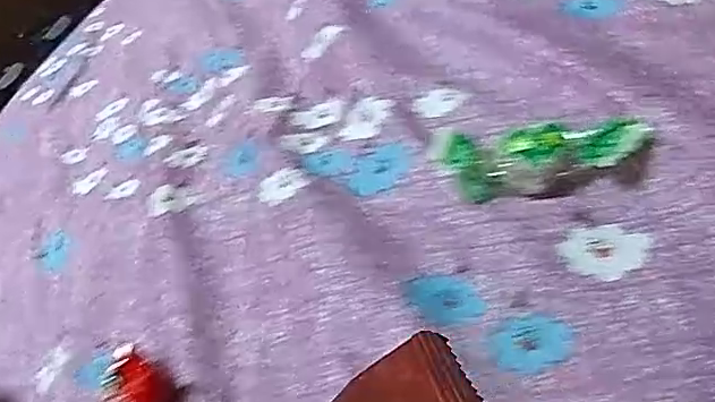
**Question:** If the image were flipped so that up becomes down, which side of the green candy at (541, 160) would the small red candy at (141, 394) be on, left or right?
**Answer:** Left.

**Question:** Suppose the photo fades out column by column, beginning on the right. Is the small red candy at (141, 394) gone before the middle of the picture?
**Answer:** No.

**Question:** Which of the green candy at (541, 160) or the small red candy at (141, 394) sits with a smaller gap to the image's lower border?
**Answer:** The small red candy.

